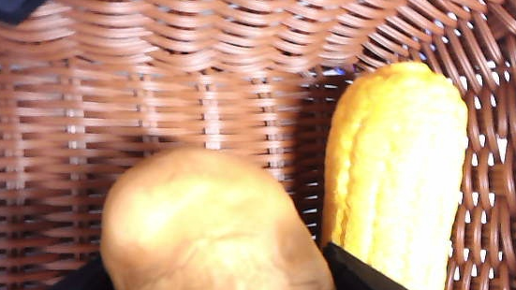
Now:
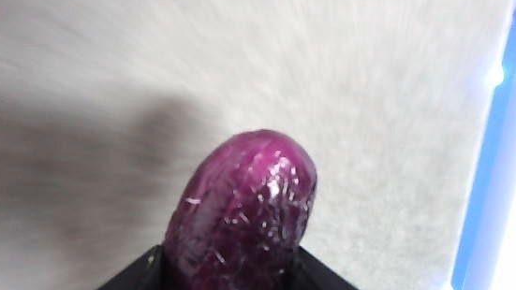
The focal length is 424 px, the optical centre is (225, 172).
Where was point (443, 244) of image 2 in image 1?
out of view
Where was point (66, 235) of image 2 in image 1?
out of view
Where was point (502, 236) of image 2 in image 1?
out of view
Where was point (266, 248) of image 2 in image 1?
moved
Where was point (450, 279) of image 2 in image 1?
out of view
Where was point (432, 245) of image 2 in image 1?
out of view
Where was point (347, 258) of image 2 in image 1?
out of view
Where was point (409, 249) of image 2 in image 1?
out of view
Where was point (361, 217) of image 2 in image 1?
out of view
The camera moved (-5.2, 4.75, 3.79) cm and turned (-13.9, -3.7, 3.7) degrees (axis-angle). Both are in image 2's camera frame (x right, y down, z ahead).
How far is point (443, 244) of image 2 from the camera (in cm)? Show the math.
In image 1: out of view, so can't triangulate
Estimated depth ≈ 21.6 cm
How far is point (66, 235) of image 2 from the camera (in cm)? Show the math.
In image 1: out of view, so can't triangulate
Estimated depth ≈ 20.1 cm
